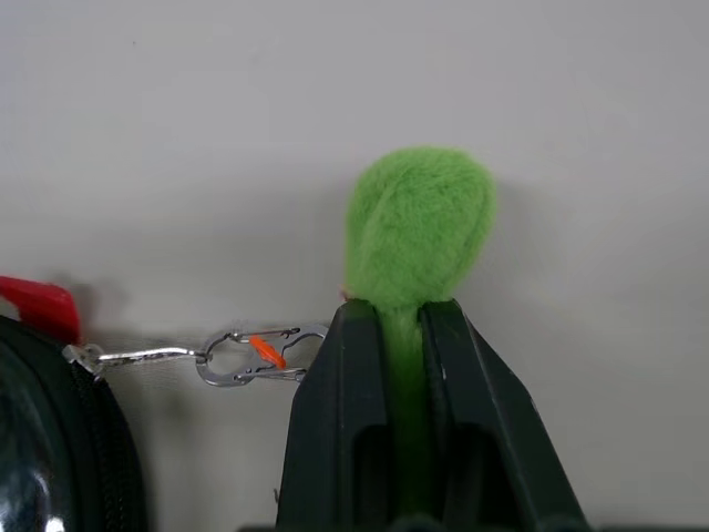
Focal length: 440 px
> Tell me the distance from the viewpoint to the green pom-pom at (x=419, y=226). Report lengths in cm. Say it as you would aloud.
Eight centimetres.
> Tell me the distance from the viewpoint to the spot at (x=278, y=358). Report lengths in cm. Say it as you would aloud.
Eleven centimetres.
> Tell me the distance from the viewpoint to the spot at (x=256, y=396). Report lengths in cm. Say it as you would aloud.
Twelve centimetres.
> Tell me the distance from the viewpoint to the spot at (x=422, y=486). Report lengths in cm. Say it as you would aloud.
Seven centimetres.
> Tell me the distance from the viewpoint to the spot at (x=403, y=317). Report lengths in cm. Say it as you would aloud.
Eight centimetres.
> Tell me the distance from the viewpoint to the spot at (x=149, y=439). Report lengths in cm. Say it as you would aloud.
Twelve centimetres.
